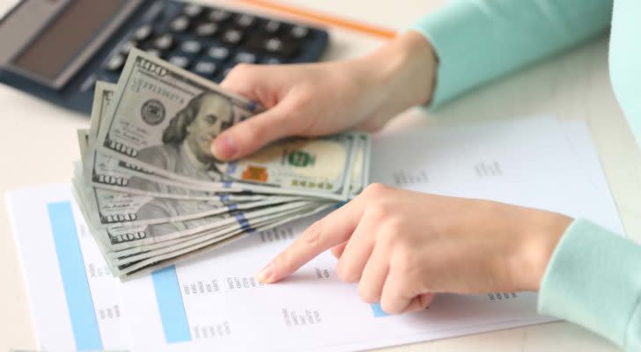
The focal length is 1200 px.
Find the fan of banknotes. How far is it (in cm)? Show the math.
Position in the image: (181, 176)
Endpoints: (76, 163), (366, 179)
Size in the image = √((366 − 76)² + (179 − 163)²) = 290 px
Physical size ≈ 16.5 cm
Distance from the camera = focal length × physical size ÷ size in the image = 1200 × 16.5 ÷ 290 = 68.3 cm
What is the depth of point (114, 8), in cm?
78.6
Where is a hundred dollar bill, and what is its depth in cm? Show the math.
Position in the image: (188, 127)
Endpoints: (113, 102), (347, 185)
Size in the image = √((347 − 113)² + (185 − 102)²) = 248 px
Physical size ≈ 14.3 cm
Distance from the camera = focal length × physical size ÷ size in the image = 1200 × 14.3 ÷ 248 = 69.2 cm
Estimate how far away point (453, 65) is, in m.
0.753
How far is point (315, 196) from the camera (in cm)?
68.0
